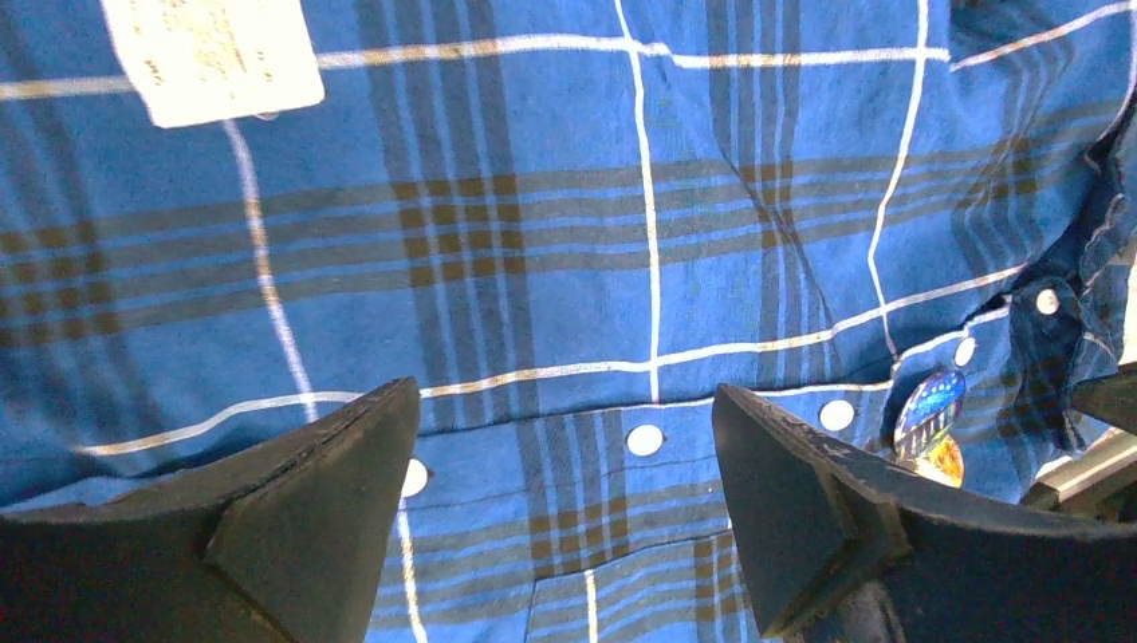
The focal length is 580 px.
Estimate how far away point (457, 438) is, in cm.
19.5
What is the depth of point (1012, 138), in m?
0.243
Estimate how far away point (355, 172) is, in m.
0.173
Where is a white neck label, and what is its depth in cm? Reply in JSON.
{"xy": [213, 55], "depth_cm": 15.8}
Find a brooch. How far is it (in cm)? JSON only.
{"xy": [932, 426], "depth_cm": 24.8}
